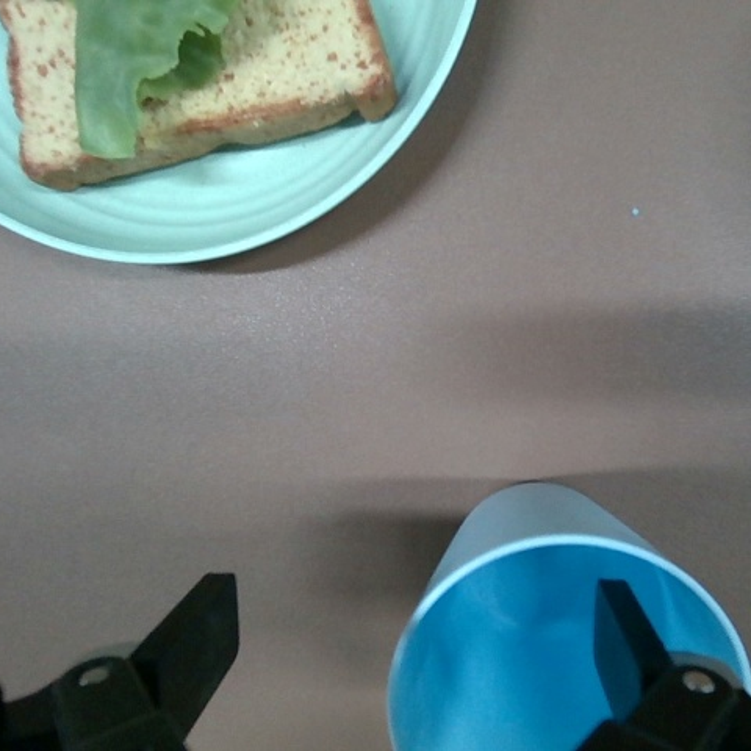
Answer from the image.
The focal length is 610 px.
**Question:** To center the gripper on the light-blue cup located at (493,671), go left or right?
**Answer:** Easy: right.

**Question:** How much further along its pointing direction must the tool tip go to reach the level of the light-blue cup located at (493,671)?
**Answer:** About 0.022 metres.

